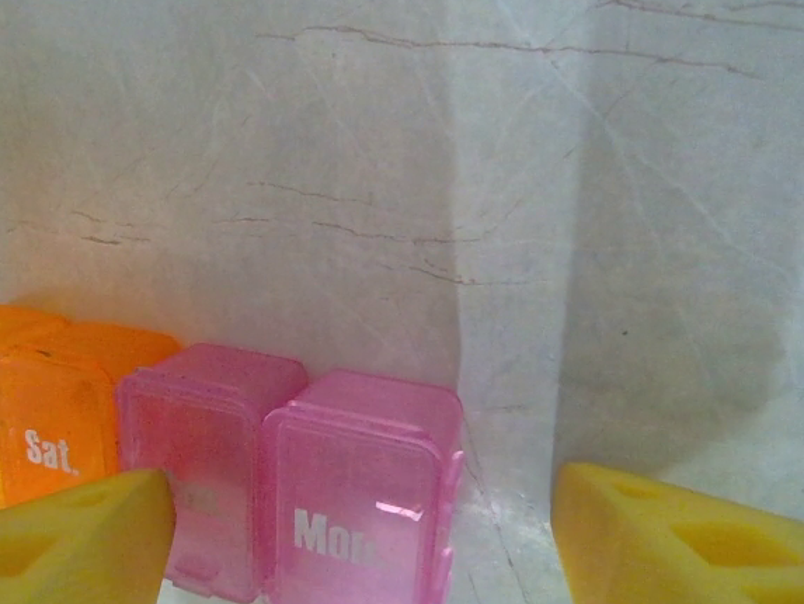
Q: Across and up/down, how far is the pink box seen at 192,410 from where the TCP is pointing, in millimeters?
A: 26 mm left / 17 mm up
